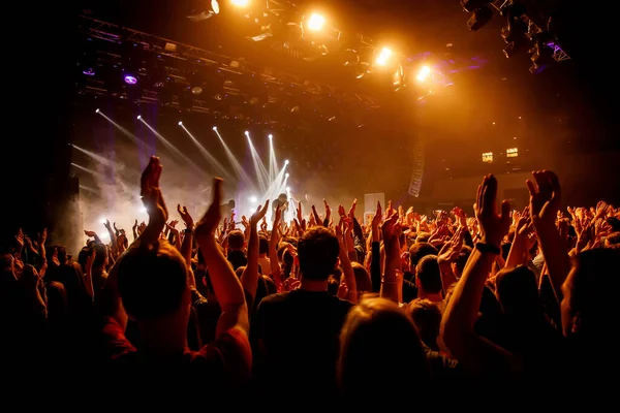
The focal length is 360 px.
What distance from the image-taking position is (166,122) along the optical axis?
16938 mm

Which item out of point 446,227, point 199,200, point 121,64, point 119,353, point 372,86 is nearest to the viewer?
point 119,353

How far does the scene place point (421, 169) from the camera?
19797mm

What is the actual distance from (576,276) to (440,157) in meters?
19.4

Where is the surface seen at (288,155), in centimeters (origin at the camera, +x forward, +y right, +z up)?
(2061, -120, 290)

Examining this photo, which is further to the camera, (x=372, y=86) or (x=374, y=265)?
(x=372, y=86)

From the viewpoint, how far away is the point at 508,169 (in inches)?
672

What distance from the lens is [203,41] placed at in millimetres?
9070

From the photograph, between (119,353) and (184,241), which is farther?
(184,241)

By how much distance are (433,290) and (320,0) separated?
7764mm

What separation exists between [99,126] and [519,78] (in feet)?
55.5

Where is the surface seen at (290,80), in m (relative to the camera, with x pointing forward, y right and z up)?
(12.78, -0.67, 4.46)

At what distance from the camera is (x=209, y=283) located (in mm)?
2764

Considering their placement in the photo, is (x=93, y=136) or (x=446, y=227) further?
(x=93, y=136)

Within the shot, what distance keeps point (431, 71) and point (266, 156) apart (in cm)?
1113

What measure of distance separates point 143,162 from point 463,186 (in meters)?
15.7

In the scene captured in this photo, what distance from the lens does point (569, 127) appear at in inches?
591

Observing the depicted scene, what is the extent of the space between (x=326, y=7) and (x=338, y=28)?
2.45ft

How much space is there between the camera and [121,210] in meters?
16.0

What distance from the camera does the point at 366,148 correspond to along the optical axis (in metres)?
20.6

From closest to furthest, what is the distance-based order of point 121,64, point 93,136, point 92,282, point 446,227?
point 92,282 → point 446,227 → point 121,64 → point 93,136

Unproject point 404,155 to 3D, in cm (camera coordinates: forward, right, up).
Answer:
(2030, 528, 286)

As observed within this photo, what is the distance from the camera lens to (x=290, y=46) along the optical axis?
9172mm
